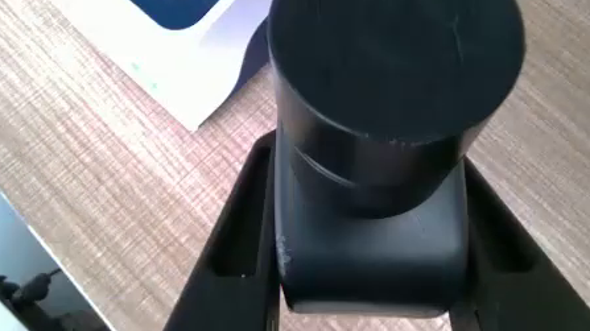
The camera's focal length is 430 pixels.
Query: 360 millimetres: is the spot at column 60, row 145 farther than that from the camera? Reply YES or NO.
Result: NO.
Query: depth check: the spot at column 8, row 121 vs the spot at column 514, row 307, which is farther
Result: The spot at column 8, row 121.
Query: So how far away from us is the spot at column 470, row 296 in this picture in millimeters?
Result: 85 millimetres.
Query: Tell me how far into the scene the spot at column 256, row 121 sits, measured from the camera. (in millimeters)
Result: 202 millimetres.
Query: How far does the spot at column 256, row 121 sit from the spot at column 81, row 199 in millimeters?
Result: 86 millimetres.
